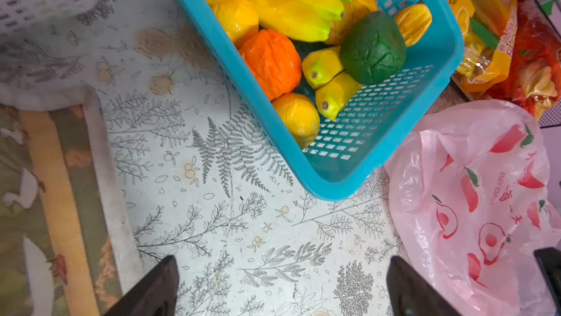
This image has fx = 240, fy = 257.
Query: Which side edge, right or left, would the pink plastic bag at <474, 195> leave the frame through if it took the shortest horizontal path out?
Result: Right
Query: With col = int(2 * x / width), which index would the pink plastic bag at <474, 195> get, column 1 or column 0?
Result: Column 1
